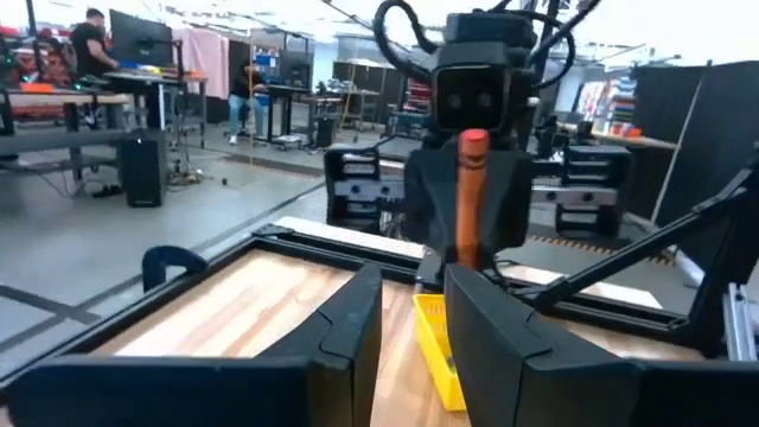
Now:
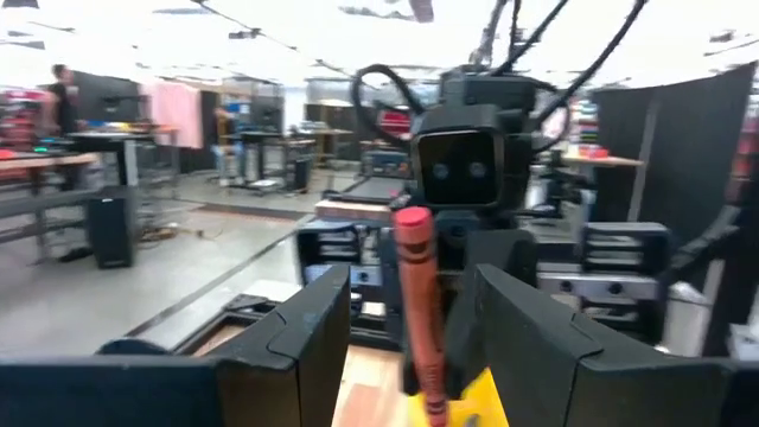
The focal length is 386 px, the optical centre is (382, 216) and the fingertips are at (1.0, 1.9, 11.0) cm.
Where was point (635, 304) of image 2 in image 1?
[598, 209]
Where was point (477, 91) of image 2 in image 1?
[487, 29]
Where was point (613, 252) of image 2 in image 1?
[588, 169]
